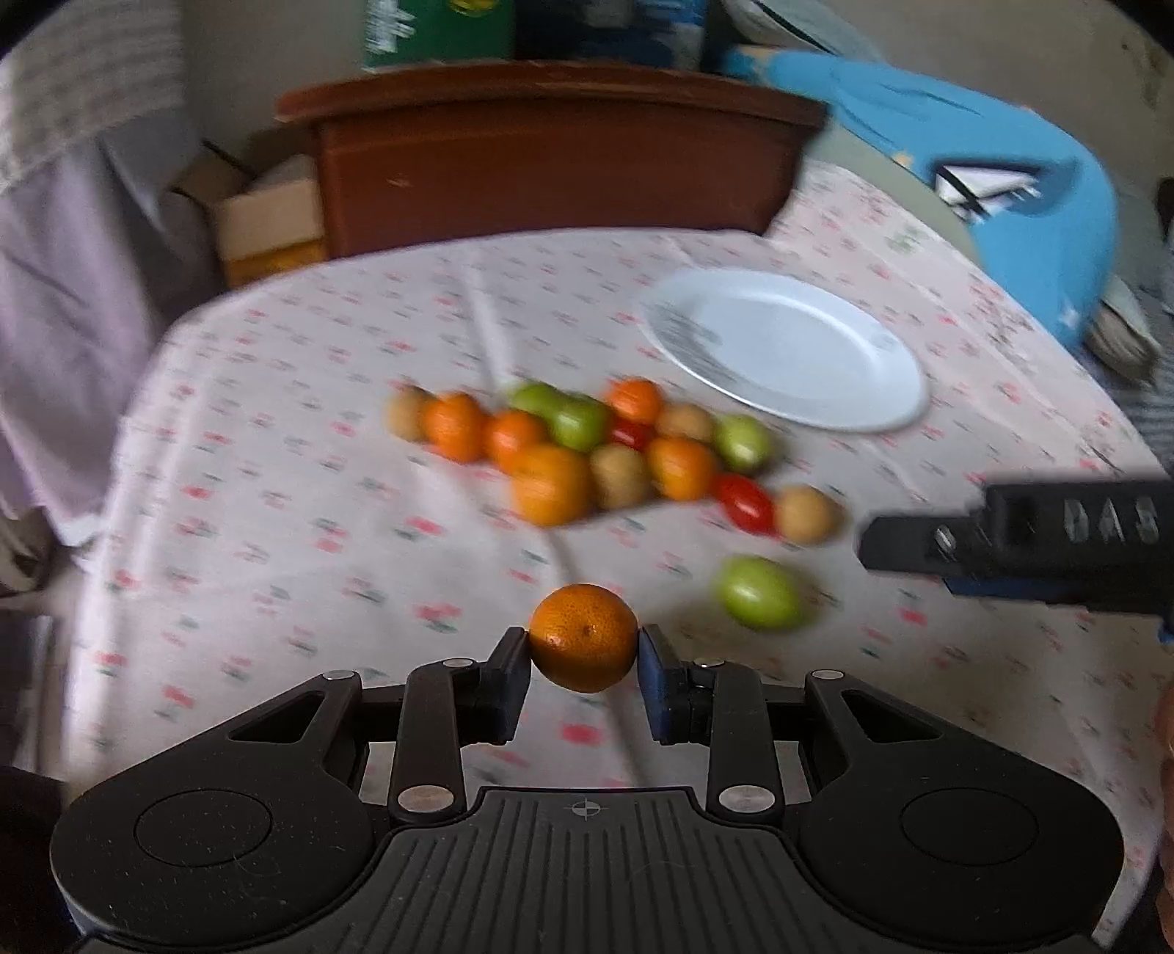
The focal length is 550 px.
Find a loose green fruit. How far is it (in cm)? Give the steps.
Position in the image: (760, 593)
Edges: (717, 594), (800, 594)
Size in pixels = 800 − 717 = 83 px
Real size ≈ 3.2 cm
Depth = focal length × real size / size in pixels = 550 × 3.2 / 83 = 21.2 cm
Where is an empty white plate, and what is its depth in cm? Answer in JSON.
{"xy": [786, 353], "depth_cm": 34.4}
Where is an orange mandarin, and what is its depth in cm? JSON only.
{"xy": [584, 637], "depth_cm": 13.3}
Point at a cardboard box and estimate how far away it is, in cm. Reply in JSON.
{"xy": [265, 221], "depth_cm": 44.9}
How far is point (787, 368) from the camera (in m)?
0.332
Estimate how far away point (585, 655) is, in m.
0.132
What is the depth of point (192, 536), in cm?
21.3
